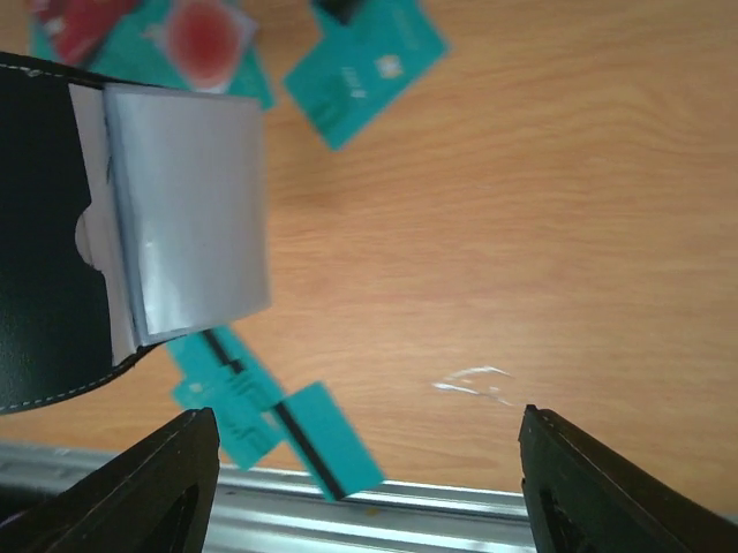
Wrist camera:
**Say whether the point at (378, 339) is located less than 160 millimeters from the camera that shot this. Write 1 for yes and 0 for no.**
0

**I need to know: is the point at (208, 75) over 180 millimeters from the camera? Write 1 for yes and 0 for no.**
1

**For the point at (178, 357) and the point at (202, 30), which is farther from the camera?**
the point at (178, 357)

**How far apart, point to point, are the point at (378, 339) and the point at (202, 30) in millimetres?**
217 millimeters

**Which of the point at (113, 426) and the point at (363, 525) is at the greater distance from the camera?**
the point at (113, 426)

